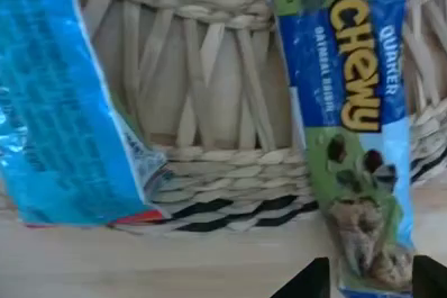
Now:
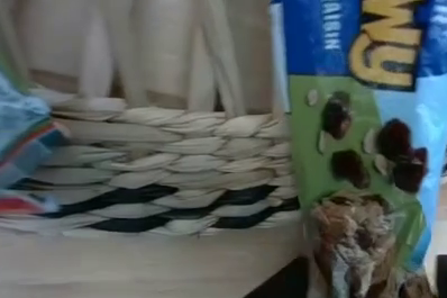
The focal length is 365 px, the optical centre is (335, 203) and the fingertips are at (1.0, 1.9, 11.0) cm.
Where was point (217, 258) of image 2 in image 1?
[259, 246]
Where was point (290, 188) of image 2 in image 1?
[308, 196]
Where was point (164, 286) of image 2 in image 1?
[223, 269]
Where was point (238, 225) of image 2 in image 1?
[272, 224]
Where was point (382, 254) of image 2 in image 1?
[377, 235]
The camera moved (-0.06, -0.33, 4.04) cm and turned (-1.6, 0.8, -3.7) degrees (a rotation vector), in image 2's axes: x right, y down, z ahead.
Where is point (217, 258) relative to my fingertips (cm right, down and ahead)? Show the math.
Same point in image 1: (259, 246)
Lens distortion: small
Without the rotation = (259, 246) rotated by (1.6, -0.8, 3.7) degrees = (252, 231)
Shift in x = 252 − 217 = 35 px
Pixels from centre = 252 − 335 = -83 px
Depth = (focal length × move right − pixels from centre × move ahead) ÷ shift = (365 × (-0.06) − (-83) × 4.04) ÷ 35 = (-21.9 − (-335.32)) ÷ 35 = 313.42 ÷ 35 = 9.0 cm
Right of the camera = (x − centre x) × depth ÷ focal length = (217 − 335) × 9.0 ÷ 365 = -2.9 cm
Down from the camera = (y − centre y) × depth ÷ focal length = (258 − 203) × 9.0 ÷ 365 = 1.4 cm
From the fingertips = (right, down, depth) − fingertips = (-2.9, 1.4, 9.0) − (1.0, 1.9, 11.0) = (-3.9, -0.5, -2.0) cm
Between the fingers? maybe
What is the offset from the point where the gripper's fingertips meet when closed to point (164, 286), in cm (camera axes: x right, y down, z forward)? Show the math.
Same point in image 1: (223, 269)
Lens distortion: small
Without the rotation = (223, 269) rotated by (1.6, -0.8, 3.7) degrees = (214, 251)
Shift in x = 214 − 164 = 50 px
Pixels from centre = 214 − 335 = -121 px
Depth = (focal length × move right − pixels from centre × move ahead) ÷ shift = (365 × (-0.06) − (-121) × 4.04) ÷ 50 = (-21.9 − (-488.84)) ÷ 50 = 466.94 ÷ 50 = 9.3 cm
Right of the camera = (x − centre x) × depth ÷ focal length = (164 − 335) × 9.3 ÷ 365 = -4.4 cm
Down from the camera = (y − centre y) × depth ÷ focal length = (286 − 203) × 9.3 ÷ 365 = 2.1 cm
From the fingertips = (right, down, depth) − fingertips = (-4.4, 2.1, 9.3) − (1.0, 1.9, 11.0) = (-5.4, 0.2, -1.7) cm
Between the fingers? no
